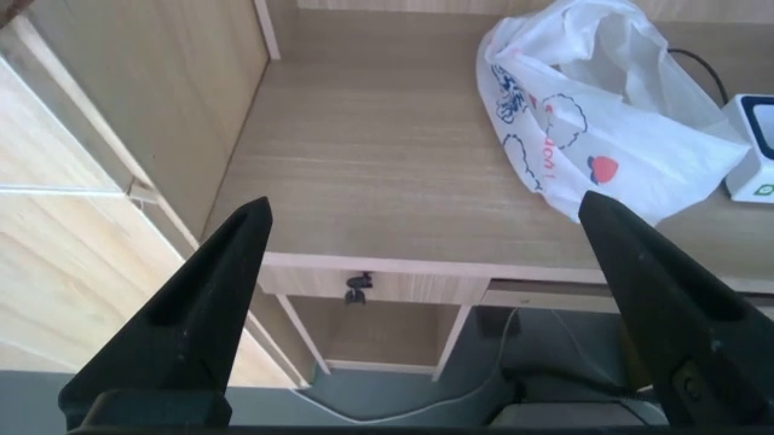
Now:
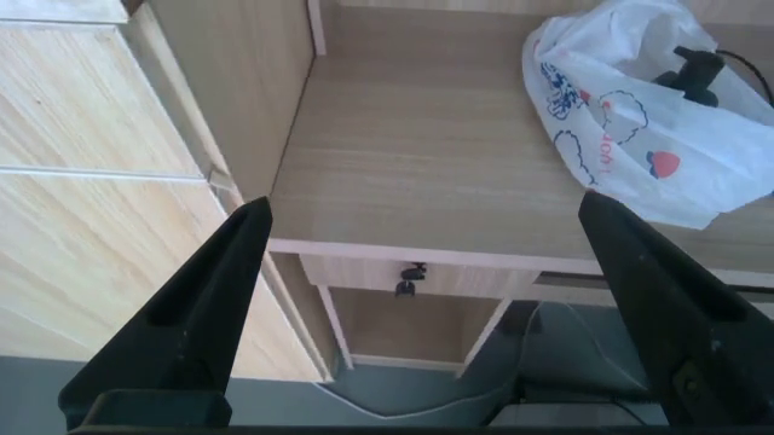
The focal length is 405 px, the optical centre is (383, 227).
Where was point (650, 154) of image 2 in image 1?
[590, 158]
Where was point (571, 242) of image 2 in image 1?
[518, 248]
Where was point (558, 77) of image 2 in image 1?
[505, 80]
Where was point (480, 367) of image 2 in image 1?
[458, 370]
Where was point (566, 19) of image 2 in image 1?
[518, 20]
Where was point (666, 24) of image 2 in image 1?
[620, 23]
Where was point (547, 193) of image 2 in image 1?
[495, 199]
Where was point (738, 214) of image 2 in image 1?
[687, 217]
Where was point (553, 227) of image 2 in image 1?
[499, 233]
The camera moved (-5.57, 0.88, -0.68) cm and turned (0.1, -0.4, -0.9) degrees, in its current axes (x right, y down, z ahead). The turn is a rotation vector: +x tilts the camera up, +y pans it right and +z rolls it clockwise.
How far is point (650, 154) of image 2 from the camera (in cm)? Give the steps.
In image 1: (590, 158)
Lens distortion: small
With the camera's turn undone = (590, 158) rotated by (-0.1, 0.4, 0.9) degrees = (595, 162)
Parallax in x = 595 − 650 = -55 px
Pixels from centre = 595 − 383 = 212 px
Depth = (focal length × move right − pixels from centre × move ahead) ÷ parallax = (405 × (-5.57) − 212 × (-0.68)) ÷ (-55) = (-2255.85 − (-144.16)) ÷ (-55) = -2111.69 ÷ (-55) = 38.4 cm
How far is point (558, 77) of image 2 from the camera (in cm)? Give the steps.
In image 1: (505, 80)
Lens distortion: small
With the camera's turn undone = (505, 80) rotated by (-0.1, 0.4, 0.9) degrees = (510, 82)
Parallax in x = 510 − 558 = -48 px
Pixels from centre = 510 − 383 = 127 px
Depth = (focal length × move right − pixels from centre × move ahead) ÷ parallax = (405 × (-5.57) − 127 × (-0.68)) ÷ (-48) = (-2255.85 − (-86.36)) ÷ (-48) = -2169.49 ÷ (-48) = 45.2 cm
